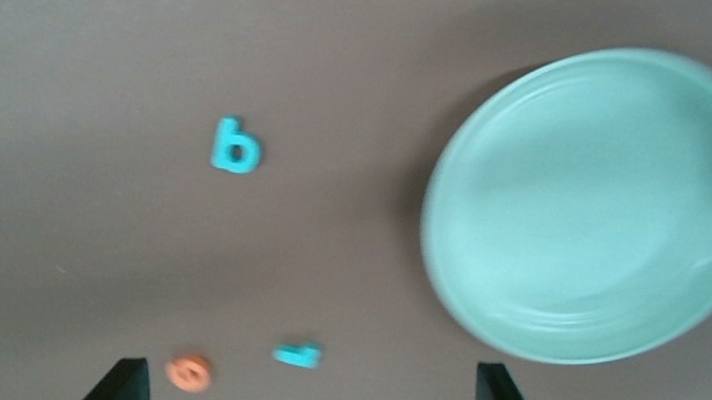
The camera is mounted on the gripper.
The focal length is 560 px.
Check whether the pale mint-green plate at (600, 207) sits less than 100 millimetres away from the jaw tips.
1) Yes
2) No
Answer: 2
